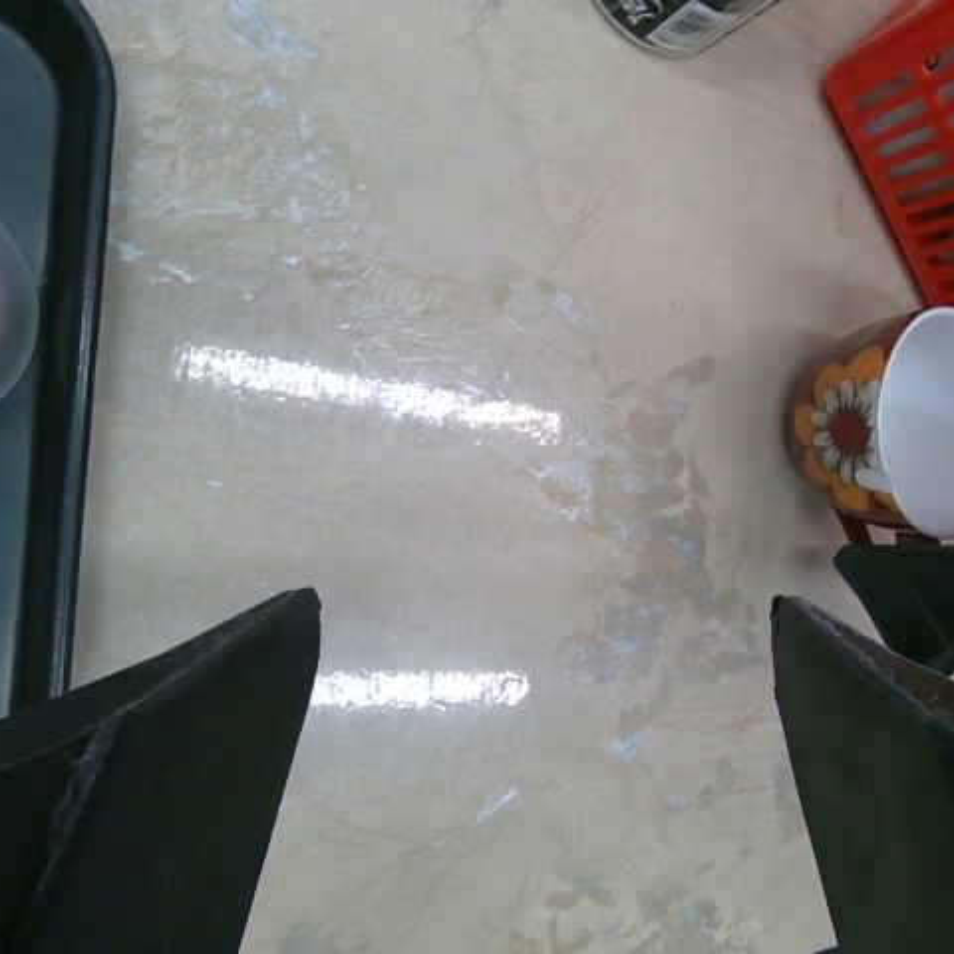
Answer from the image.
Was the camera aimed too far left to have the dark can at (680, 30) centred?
Yes
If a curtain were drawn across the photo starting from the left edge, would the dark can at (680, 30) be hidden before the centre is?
No
